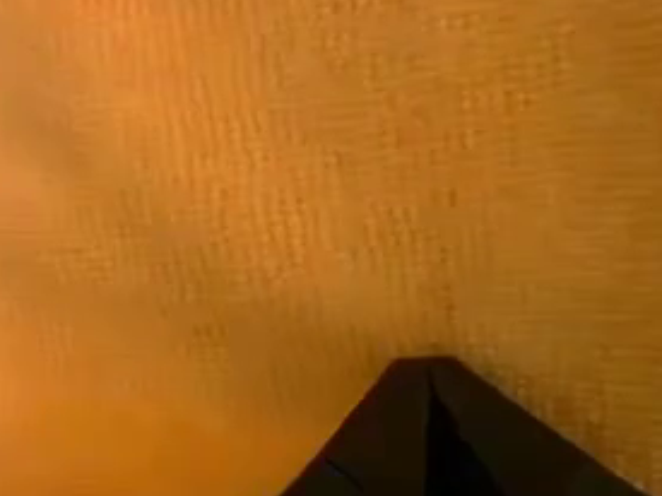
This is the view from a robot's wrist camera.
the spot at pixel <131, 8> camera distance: 11.1 centimetres.
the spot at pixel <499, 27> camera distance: 10.1 centimetres.
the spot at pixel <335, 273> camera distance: 11.2 centimetres.
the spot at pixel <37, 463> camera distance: 13.1 centimetres.
